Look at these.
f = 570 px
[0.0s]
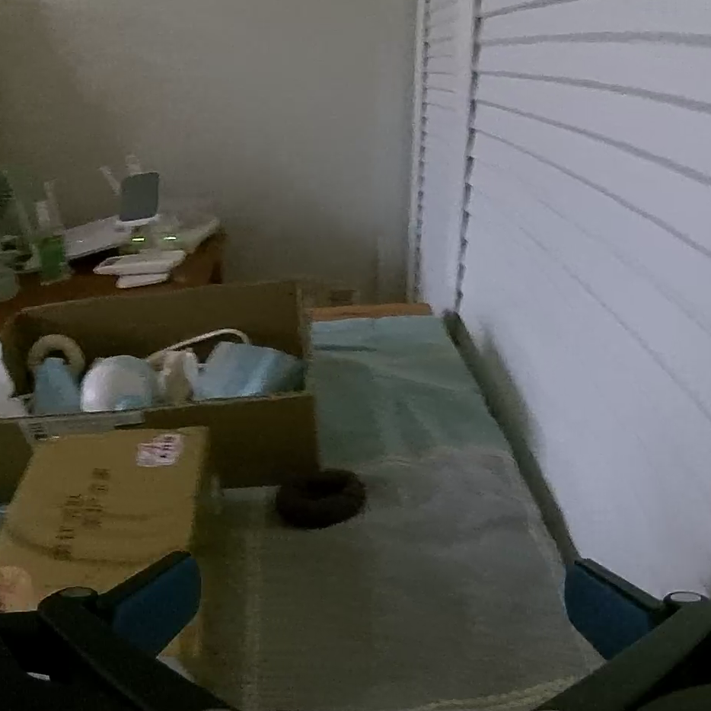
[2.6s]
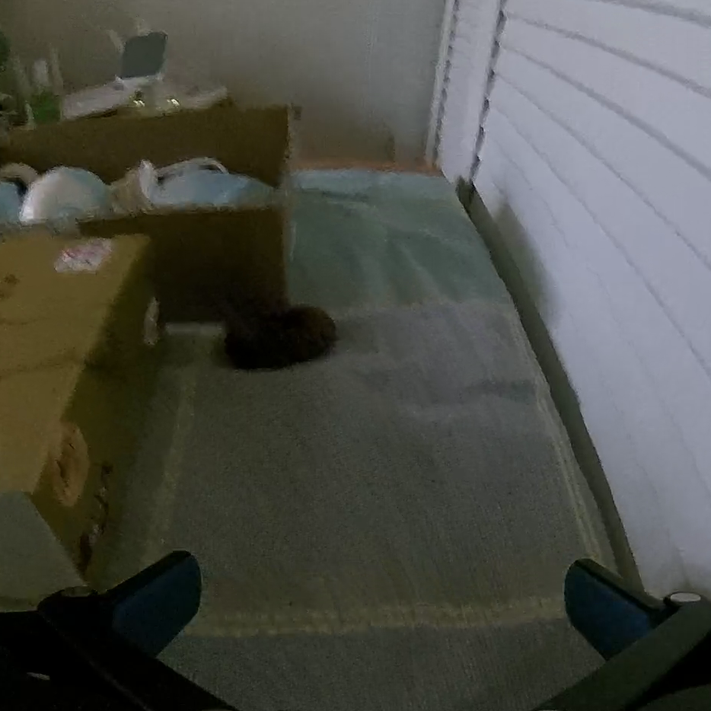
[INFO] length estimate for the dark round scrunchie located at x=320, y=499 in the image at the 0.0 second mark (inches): 1.9
